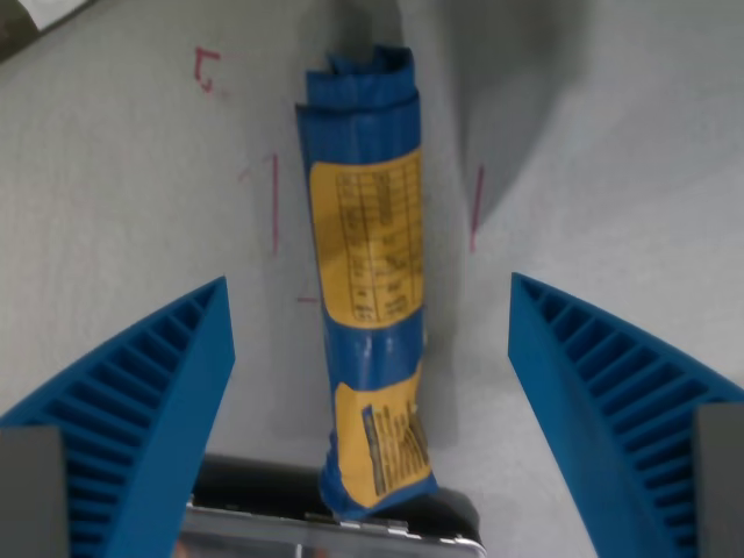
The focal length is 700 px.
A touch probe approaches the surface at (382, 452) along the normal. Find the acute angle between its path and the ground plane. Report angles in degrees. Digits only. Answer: 85
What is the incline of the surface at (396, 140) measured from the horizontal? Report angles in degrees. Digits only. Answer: 26
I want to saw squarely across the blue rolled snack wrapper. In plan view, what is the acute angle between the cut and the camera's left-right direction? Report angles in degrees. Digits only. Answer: 4
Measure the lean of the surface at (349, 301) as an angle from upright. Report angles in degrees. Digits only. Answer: 64
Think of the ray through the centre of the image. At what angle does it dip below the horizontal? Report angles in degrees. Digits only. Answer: 66
